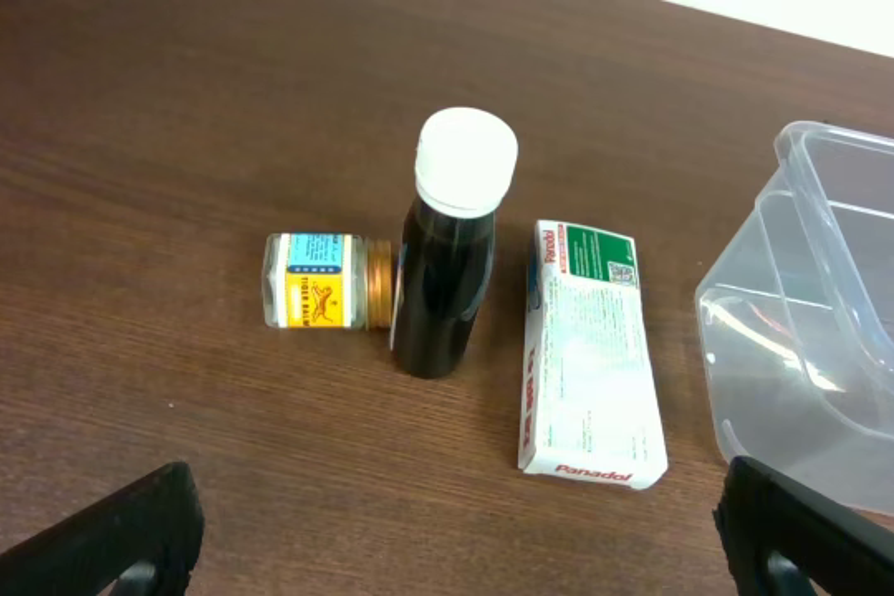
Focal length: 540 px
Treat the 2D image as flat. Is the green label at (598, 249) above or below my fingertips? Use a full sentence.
In the 2D image, the green label at (598, 249) is above the fingertips.
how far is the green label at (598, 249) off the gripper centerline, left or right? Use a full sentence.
To be in line with the green label at (598, 249), the fingertips should slide 6 cm to the right.
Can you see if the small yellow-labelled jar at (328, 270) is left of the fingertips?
Yes.
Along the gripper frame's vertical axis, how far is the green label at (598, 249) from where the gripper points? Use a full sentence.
The up/down offset of the green label at (598, 249) from the tool axis, in the end effector's frame, is 2 cm down.
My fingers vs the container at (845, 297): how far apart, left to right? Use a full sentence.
The off-center distance of the container at (845, 297) from the gripper centerline is 12 cm to the right.
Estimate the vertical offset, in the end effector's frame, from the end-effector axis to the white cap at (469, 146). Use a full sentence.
For the arm to point straight at the white cap at (469, 146), its up/down shift in the gripper's own frame is 4 cm up.
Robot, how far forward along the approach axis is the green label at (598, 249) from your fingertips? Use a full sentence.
The approach-axis offset between the TCP and the green label at (598, 249) is 17 cm.
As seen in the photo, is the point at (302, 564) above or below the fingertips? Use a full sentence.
In the photo, the point at (302, 564) is below the fingertips.
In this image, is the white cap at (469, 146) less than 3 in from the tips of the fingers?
No.
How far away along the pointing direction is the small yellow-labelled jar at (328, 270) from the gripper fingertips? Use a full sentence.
Projected onto the approach axis, the distance from the fingertips to the small yellow-labelled jar at (328, 270) comes to 12 cm.
